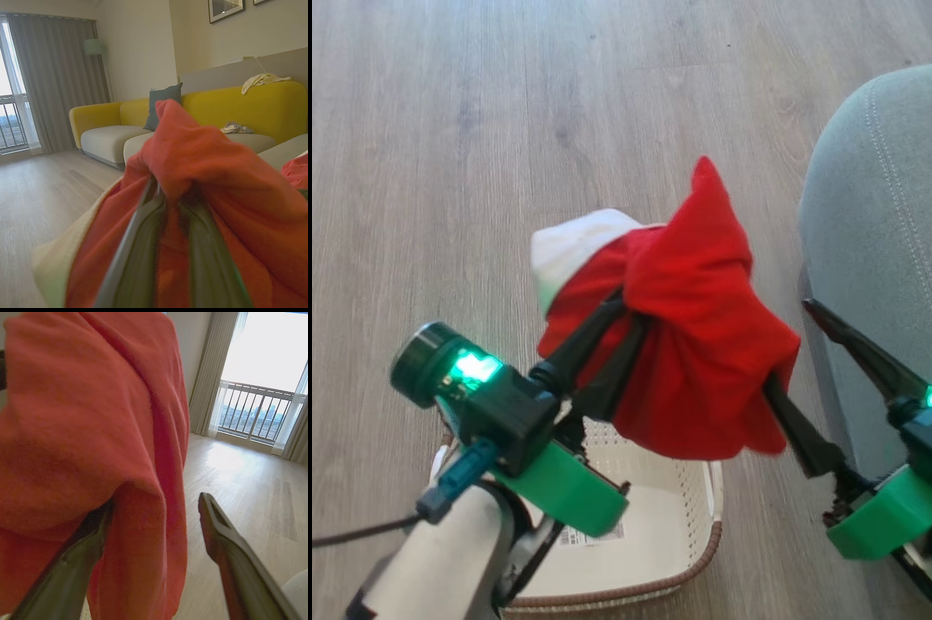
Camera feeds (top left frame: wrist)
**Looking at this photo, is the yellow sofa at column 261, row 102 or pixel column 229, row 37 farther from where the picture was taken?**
pixel column 229, row 37

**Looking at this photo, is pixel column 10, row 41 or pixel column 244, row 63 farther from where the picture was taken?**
pixel column 10, row 41

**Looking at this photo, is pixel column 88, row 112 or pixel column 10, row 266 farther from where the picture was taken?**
pixel column 88, row 112

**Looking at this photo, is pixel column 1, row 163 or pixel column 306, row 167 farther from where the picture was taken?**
pixel column 1, row 163

